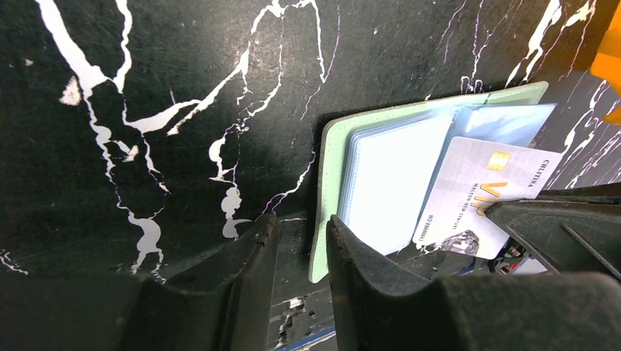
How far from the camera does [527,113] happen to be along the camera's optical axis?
17.6cm

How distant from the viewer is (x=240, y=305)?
0.222 ft

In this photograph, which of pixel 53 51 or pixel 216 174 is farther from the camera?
pixel 216 174

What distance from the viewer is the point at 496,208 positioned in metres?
0.18

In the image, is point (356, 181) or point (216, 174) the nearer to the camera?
point (216, 174)

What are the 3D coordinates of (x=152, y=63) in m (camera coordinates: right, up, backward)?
(-0.043, 0.032, -0.088)

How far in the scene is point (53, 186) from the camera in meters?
0.09

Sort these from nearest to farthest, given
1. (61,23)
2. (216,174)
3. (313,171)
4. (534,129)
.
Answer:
(61,23) < (216,174) < (313,171) < (534,129)

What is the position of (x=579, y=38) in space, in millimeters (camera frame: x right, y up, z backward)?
(166, 85, -189)

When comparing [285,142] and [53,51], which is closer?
[53,51]

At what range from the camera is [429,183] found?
0.18 m

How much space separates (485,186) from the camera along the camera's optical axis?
0.579 feet

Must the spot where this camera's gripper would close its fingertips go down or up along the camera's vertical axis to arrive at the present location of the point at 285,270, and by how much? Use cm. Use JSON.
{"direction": "down", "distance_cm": 3.5}

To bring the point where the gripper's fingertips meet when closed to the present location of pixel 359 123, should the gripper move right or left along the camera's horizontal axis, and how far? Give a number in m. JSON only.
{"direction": "right", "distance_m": 0.026}

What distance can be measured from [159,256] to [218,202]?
33mm

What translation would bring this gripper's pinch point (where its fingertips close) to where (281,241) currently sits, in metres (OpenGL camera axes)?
(-0.010, -0.015, -0.014)

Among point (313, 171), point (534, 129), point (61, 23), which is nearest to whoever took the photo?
point (61, 23)

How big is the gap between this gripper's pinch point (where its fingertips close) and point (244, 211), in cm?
2.7

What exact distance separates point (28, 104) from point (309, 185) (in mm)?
102

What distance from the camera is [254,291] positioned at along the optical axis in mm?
85

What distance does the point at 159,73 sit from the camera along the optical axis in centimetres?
9.1

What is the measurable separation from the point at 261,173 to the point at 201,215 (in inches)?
1.16

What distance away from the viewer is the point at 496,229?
0.19 meters

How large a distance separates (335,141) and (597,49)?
207 millimetres

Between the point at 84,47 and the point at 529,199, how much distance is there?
8.30 inches

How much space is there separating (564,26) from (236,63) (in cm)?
18.9

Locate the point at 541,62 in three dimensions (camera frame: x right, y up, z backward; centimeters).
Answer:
(13.9, 6.8, -18.4)
